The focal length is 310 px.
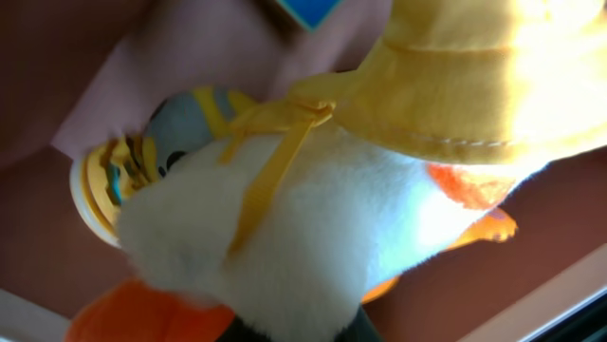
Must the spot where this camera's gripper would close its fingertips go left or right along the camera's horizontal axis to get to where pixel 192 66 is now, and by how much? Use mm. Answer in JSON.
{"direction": "left", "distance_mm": 54}

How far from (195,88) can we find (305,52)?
57mm

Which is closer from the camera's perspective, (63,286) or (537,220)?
(63,286)

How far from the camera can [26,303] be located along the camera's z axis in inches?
4.14

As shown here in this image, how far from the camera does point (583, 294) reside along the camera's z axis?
0.120 m

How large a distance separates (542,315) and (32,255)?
0.665ft

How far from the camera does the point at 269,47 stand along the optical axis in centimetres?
14.8

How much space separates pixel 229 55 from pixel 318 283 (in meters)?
0.122

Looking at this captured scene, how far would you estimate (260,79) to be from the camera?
0.507 feet

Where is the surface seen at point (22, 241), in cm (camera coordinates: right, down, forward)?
(-10.8, 2.7, 11.7)

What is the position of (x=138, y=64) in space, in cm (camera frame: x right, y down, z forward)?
(-8.0, -5.2, 14.7)

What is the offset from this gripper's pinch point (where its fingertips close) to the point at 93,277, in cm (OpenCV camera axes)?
(-8.9, 1.1, 3.5)

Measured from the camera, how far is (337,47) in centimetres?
15.1

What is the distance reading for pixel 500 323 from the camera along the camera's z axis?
0.431 ft

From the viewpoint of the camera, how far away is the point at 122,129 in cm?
16.0

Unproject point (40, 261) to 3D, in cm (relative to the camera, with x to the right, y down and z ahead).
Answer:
(-10.1, 3.4, 11.7)

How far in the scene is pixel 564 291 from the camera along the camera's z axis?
123 mm

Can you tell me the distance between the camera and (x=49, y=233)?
128mm

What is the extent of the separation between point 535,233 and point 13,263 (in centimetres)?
21.3

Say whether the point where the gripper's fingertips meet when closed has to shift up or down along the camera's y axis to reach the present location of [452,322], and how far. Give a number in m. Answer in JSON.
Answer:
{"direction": "down", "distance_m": 0.037}

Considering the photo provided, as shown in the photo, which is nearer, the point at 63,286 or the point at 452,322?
the point at 63,286

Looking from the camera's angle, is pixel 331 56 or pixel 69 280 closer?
pixel 69 280

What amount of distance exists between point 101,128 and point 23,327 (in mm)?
94

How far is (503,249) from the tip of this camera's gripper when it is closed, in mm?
109

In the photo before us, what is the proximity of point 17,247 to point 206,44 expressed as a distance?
0.112 m
